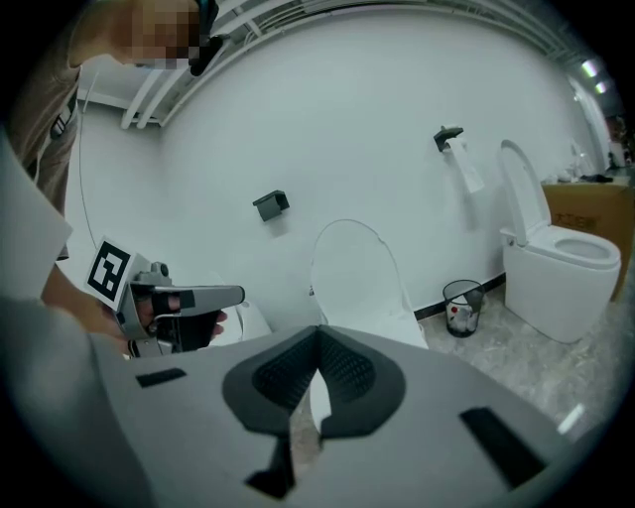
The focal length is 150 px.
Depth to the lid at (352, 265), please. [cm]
Roughly 57.6 centimeters from the viewpoint.
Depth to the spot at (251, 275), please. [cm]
Roughly 104.8 centimeters from the viewpoint.
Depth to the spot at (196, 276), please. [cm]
Roughly 121.0 centimeters from the viewpoint.
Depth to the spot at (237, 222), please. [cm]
Roughly 97.2 centimeters from the viewpoint.
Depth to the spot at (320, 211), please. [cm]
Roughly 83.9 centimeters from the viewpoint.
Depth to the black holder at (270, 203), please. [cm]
Roughly 78.7 centimeters from the viewpoint.
